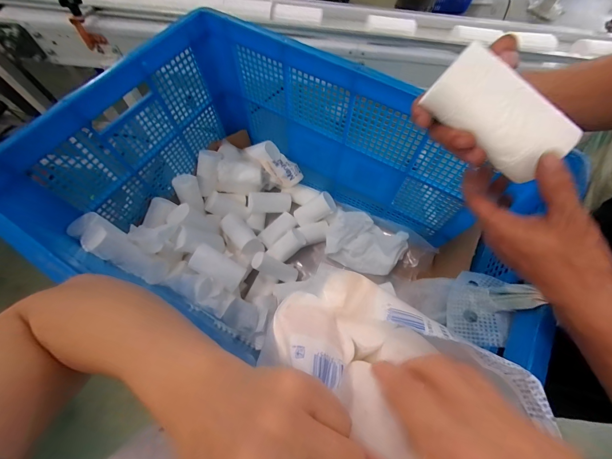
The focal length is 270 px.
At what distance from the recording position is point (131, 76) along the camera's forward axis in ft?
1.65

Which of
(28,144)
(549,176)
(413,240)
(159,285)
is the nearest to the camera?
(549,176)

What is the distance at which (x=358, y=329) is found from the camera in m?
0.20

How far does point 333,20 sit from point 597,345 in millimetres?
849

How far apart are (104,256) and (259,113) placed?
0.52m

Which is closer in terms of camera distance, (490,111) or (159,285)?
(490,111)

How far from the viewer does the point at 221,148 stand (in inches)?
31.19

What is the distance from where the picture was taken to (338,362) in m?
0.17

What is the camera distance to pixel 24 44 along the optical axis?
0.67 meters

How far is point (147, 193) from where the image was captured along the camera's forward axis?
2.216ft

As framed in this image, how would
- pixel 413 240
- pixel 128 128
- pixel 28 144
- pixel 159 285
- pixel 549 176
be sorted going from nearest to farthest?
pixel 549 176
pixel 28 144
pixel 128 128
pixel 159 285
pixel 413 240

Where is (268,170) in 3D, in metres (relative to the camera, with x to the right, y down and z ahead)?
(-0.115, -0.182, 0.827)

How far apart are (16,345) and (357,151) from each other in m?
0.63

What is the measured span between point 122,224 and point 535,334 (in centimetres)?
80.7

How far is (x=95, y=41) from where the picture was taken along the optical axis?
0.68m

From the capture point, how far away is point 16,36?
648 mm

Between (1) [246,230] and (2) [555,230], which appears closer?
(2) [555,230]

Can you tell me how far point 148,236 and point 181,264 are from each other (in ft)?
0.33

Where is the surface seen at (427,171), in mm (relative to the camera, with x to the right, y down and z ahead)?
(265, -126, 583)

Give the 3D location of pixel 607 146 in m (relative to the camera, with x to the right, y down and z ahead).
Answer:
(0.848, -0.233, 0.753)

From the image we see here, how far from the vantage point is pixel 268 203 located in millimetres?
873

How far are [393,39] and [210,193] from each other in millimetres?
690

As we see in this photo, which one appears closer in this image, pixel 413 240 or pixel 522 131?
pixel 522 131
